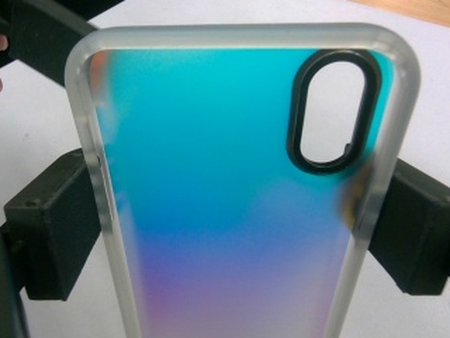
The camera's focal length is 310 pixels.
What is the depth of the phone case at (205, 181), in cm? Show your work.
Physical size ≈ 7.1 cm
Edge pixels: (93, 183), (388, 179)
Size in pixels = √((388 − 93)² + (183 − 179)²) = 295 px
Distance from the camera = focal length × physical size ÷ size in pixels = 310 × 7.1 ÷ 295 = 7.5 cm
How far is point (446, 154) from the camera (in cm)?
21.7
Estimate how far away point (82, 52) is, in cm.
6.7
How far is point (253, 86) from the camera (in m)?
0.07
